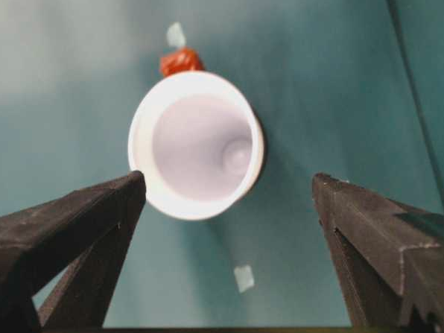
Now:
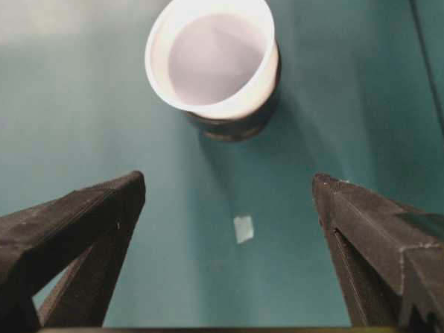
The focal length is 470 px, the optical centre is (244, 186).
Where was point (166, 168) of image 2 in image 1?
[161, 226]
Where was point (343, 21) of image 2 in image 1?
[327, 53]
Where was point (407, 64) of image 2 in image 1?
[396, 97]
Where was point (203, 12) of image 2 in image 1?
[179, 92]
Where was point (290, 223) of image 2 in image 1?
[288, 270]
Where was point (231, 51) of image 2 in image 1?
[213, 119]
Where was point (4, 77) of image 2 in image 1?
out of view
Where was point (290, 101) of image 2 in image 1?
[279, 147]
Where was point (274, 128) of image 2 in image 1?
[264, 176]
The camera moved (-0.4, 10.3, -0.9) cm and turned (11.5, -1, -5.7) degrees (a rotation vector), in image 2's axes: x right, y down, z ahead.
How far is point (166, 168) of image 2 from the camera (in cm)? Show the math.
Same point in image 1: (161, 226)
Lens distortion: small
With the camera's turn undone = (161, 226) rotated by (-11.5, 1, 5.7) degrees = (158, 315)
Disparity in y = 315 - 168 = 147 px
Pixels from centre = 315 - 186 = 129 px
Depth = (focal length * move down - pixels from centre * move ahead) / disparity = (470 * 10.3 - 129 * (-0.9)) / 147 = (4841 - (-116.1)) / 147 = 4957.1 / 147 = 33.7 cm
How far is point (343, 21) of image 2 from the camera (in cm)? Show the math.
Same point in image 1: (327, 53)
Lens distortion: small
With the camera's turn undone = (327, 53) rotated by (-11.5, 1, 5.7) degrees = (340, 159)
Disparity in y = 159 - 21 = 138 px
Pixels from centre = 159 - 186 = -27 px
Depth = (focal length * move down - pixels from centre * move ahead) / disparity = (470 * 10.3 - (-27) * (-0.9)) / 138 = (4841 - 24.3) / 138 = 4816.7 / 138 = 34.9 cm
